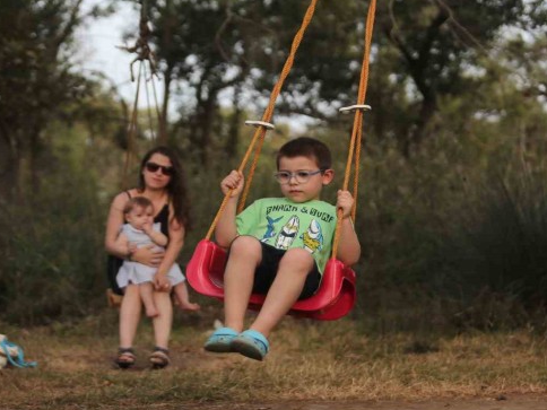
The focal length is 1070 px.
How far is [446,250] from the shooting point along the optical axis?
9176 millimetres

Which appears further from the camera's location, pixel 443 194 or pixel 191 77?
pixel 191 77

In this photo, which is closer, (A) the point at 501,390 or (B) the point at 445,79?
(A) the point at 501,390

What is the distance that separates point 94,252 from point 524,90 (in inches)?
443

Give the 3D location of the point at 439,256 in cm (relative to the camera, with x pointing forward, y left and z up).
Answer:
(948, -145, -46)

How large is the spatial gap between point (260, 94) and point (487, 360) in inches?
615

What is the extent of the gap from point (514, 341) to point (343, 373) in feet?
5.21

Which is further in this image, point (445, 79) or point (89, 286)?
point (445, 79)

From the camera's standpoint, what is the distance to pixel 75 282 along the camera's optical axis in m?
9.73

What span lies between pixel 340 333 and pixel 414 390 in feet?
7.88

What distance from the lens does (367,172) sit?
35.2ft

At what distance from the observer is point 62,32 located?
16.5 metres

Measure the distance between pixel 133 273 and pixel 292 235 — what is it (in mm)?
2141

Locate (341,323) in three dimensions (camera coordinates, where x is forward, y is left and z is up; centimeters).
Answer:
(890, -56, -98)

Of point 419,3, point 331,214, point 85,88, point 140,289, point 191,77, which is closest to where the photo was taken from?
point 331,214

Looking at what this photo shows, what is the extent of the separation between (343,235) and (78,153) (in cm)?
3256

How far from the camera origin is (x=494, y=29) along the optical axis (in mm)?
18031

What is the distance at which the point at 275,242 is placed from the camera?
5281 mm

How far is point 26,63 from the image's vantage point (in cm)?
1225

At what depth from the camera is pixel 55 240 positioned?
32.7ft

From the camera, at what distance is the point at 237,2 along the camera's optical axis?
21.0 meters

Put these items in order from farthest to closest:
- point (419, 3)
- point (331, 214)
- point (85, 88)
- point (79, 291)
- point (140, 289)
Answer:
point (419, 3) > point (85, 88) > point (79, 291) > point (140, 289) > point (331, 214)

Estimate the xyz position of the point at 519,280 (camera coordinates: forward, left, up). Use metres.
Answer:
(8.24, -1.86, -0.58)
